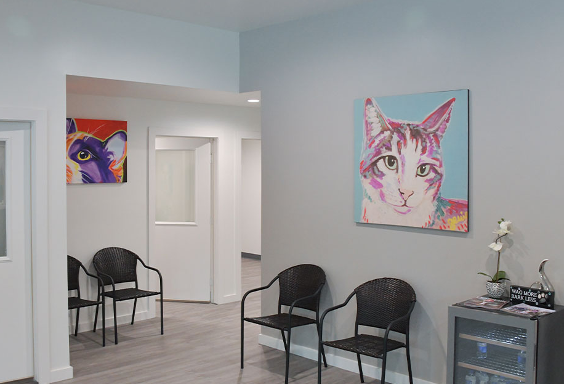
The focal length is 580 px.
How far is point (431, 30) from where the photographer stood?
12.8 feet

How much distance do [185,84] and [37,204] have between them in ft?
5.33

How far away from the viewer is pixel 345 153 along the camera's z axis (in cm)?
440

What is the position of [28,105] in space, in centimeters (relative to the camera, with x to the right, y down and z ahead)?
(-174, -60, 394)

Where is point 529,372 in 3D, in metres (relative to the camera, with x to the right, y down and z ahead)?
(1.28, 0.93, 3.02)

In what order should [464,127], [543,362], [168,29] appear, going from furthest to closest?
1. [168,29]
2. [464,127]
3. [543,362]

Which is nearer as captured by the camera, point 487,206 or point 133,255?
point 487,206

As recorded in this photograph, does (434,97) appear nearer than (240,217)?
Yes

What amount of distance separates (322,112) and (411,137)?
2.76 ft

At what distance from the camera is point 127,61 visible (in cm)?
452

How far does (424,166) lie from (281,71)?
158 centimetres

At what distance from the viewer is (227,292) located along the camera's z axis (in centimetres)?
659

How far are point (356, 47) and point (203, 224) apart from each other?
2.95 m

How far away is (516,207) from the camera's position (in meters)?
3.51

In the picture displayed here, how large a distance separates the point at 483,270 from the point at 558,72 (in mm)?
1244

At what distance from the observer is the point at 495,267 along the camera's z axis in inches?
142

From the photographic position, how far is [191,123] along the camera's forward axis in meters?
6.25

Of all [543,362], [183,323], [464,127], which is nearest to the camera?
[543,362]

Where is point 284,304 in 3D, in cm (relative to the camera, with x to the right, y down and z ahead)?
(2, 89, 461)

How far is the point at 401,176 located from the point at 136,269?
299 cm

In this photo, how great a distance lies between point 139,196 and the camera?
5.79 meters

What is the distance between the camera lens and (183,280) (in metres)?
6.50
